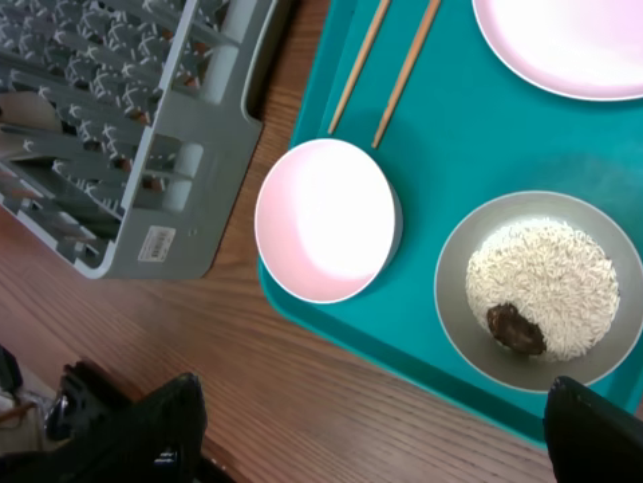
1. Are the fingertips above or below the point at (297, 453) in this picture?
Above.
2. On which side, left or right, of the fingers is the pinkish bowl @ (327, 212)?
Left.
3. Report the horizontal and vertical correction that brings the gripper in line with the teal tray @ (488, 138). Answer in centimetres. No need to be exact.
8 cm right, then 1 cm up.
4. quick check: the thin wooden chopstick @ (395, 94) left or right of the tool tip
Right.
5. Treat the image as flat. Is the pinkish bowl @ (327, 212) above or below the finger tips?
Above.
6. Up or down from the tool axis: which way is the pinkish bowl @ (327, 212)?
Down.
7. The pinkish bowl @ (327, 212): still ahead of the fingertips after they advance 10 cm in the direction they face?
Yes.
